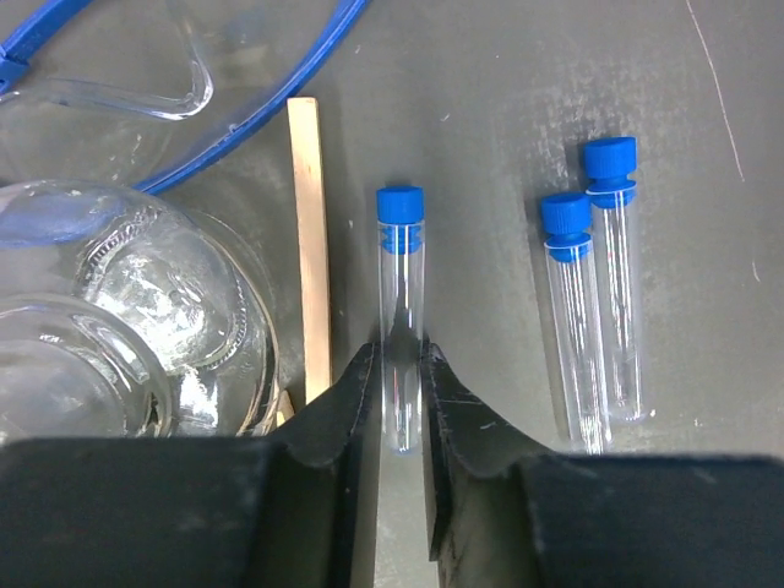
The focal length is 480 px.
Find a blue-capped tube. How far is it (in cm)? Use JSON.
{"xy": [565, 211], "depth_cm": 12.7}
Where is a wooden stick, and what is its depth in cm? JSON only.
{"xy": [303, 109], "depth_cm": 11.7}
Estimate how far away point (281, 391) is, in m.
0.153
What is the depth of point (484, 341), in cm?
15.0
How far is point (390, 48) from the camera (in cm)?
12.3
